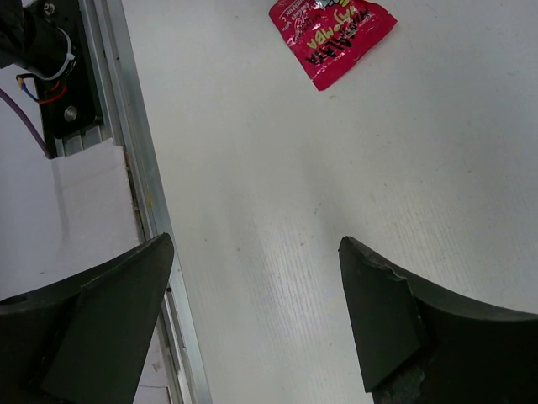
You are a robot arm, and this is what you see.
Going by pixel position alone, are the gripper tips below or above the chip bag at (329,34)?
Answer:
In the photo, the gripper tips are below the chip bag at (329,34).
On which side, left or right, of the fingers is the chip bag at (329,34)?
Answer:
Compared with the jaws, the chip bag at (329,34) is off to the right.
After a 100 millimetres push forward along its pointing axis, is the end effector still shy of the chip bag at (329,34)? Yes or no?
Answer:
yes
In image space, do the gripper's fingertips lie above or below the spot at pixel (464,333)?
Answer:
In the photo, the gripper's fingertips are above the spot at pixel (464,333).
